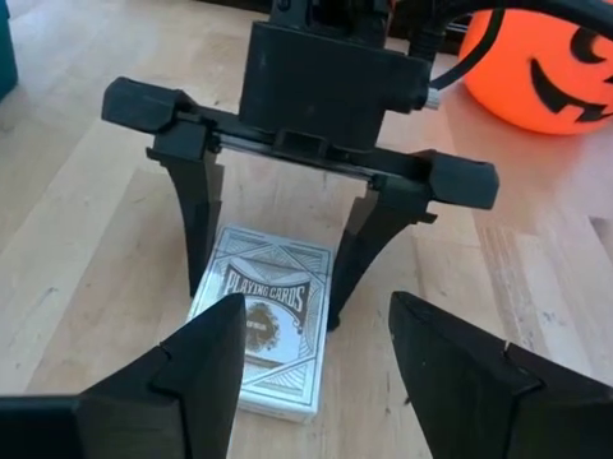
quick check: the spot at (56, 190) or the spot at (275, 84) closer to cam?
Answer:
Looks like the spot at (275, 84).
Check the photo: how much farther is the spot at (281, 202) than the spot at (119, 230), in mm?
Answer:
Something like 40 mm.
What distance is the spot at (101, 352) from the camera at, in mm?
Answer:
Its depth is about 187 mm.
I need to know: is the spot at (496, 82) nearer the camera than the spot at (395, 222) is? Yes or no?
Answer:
no
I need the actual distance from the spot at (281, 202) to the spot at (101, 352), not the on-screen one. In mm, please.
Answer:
Approximately 140 mm.
